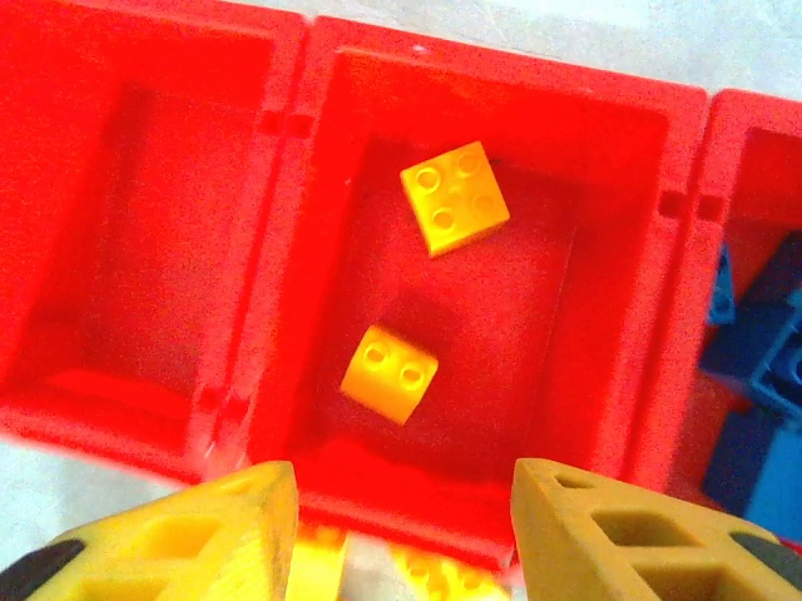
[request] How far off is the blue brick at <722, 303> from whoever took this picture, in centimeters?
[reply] Depth: 19.0 cm.
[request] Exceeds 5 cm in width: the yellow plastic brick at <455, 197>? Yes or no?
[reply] no
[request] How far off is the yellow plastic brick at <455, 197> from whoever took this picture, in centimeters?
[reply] The yellow plastic brick at <455, 197> sits about 18.2 cm away.
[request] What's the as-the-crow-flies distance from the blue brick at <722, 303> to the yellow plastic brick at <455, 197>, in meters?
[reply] roughly 0.113 m
